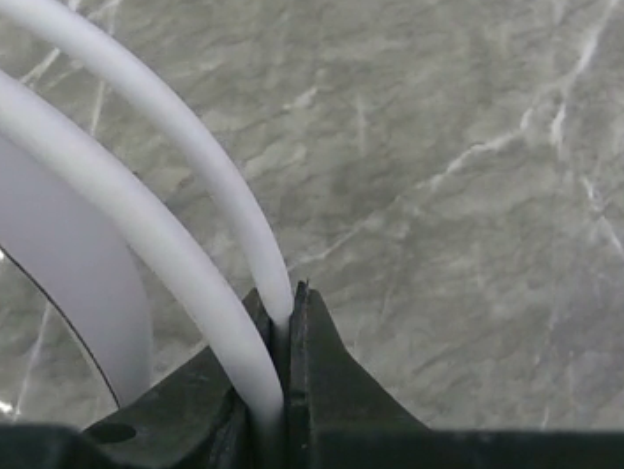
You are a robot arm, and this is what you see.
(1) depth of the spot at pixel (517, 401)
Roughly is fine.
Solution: Around 32 cm.
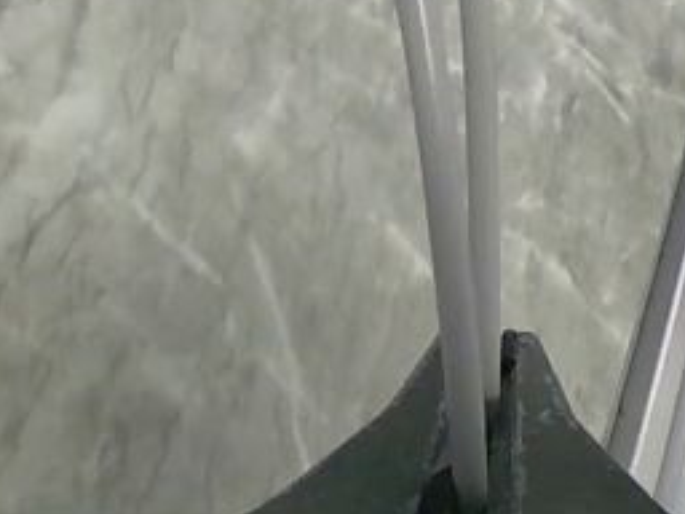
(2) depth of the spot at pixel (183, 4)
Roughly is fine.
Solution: Around 30 cm.
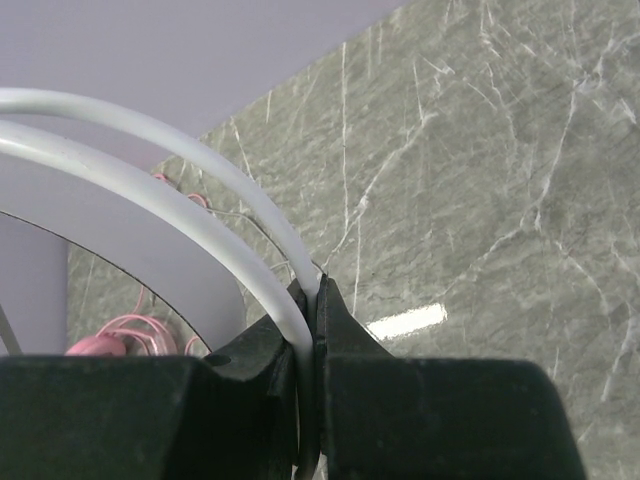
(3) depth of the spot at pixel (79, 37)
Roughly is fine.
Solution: Around 53 cm.
